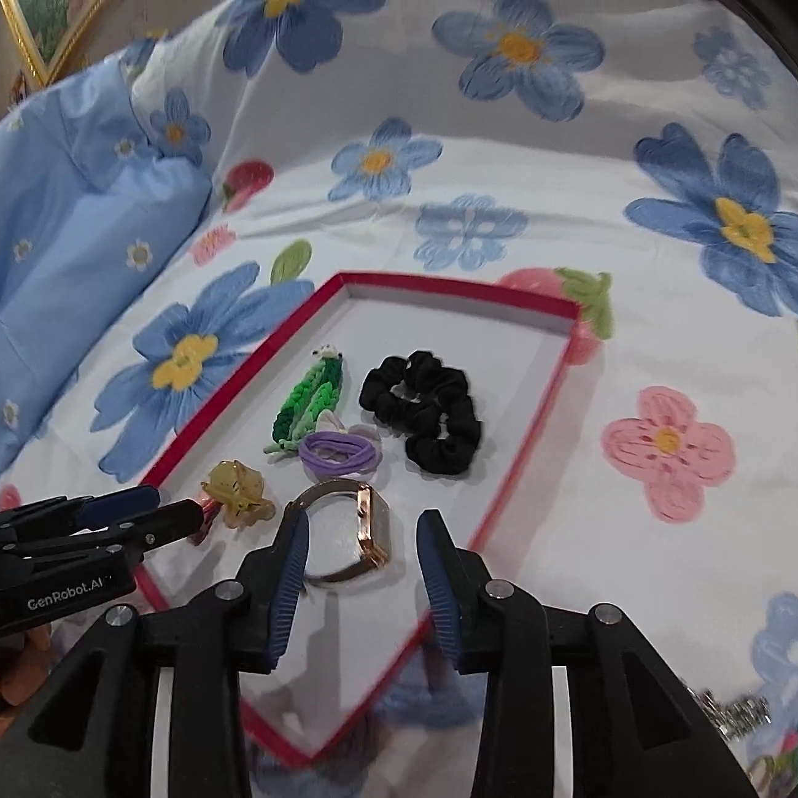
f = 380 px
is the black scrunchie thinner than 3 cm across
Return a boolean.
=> false
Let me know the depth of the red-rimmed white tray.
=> The camera's distance to the red-rimmed white tray comes out to 15.8 cm.
